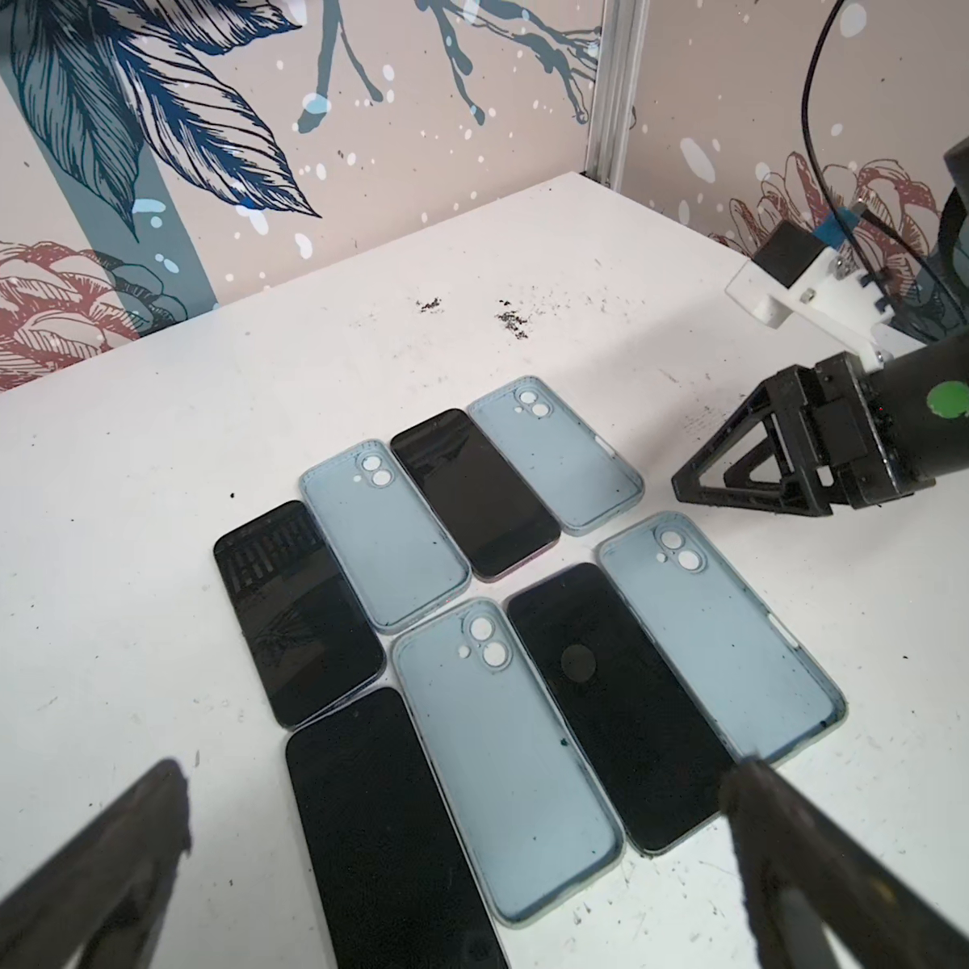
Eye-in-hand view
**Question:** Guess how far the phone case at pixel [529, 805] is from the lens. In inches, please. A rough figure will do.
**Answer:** 11

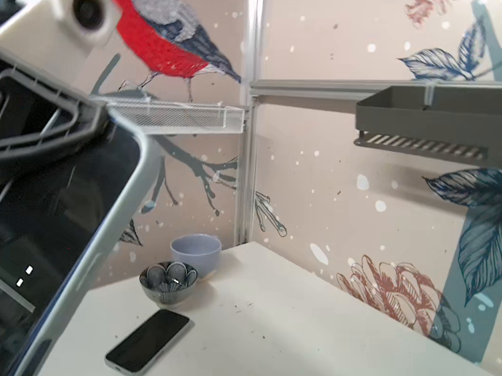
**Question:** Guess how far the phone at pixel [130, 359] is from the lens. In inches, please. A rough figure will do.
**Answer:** 20

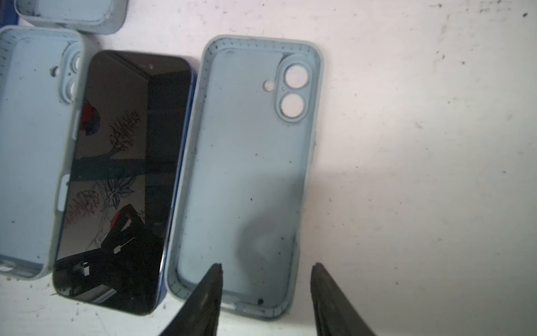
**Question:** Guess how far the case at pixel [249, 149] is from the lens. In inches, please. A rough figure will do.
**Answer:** 5

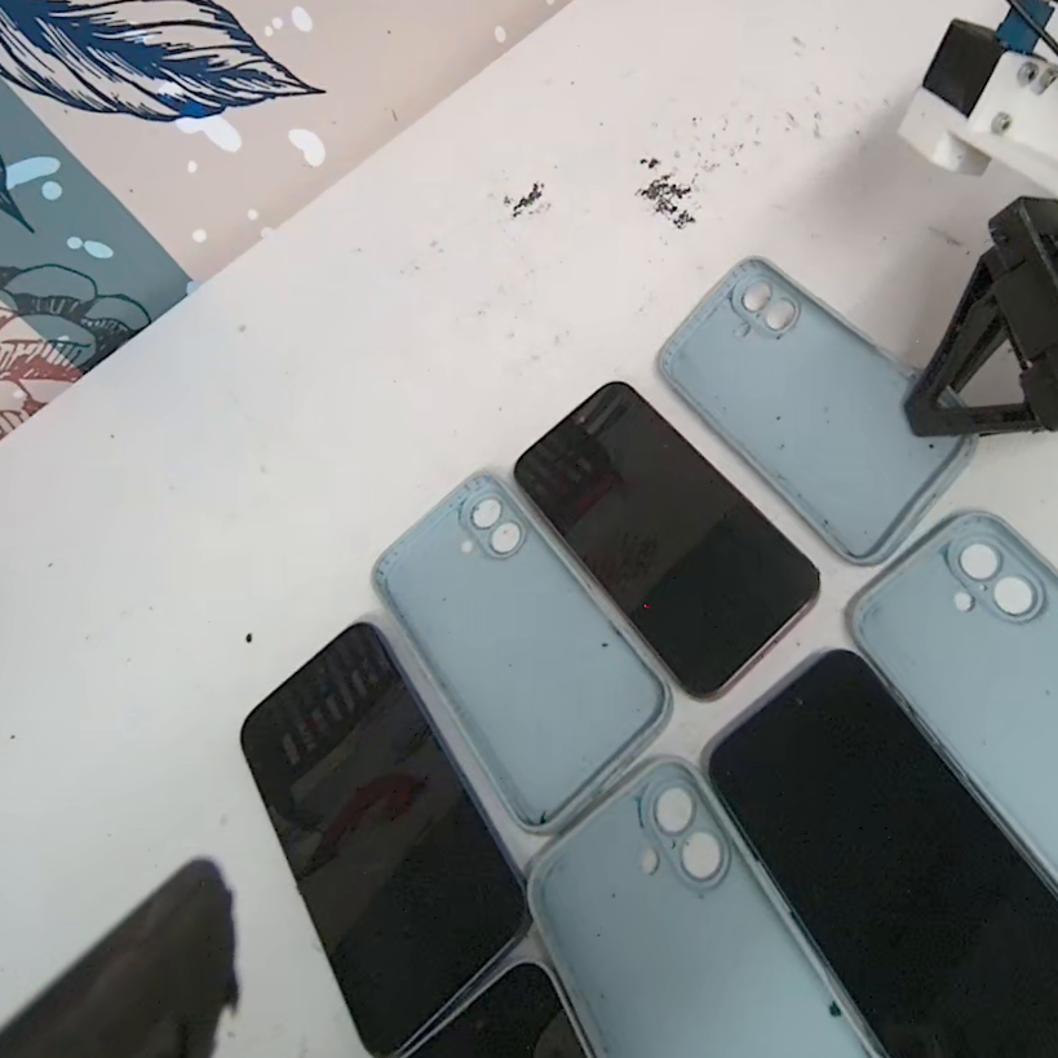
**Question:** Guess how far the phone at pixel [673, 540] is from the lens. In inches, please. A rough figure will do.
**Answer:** 15

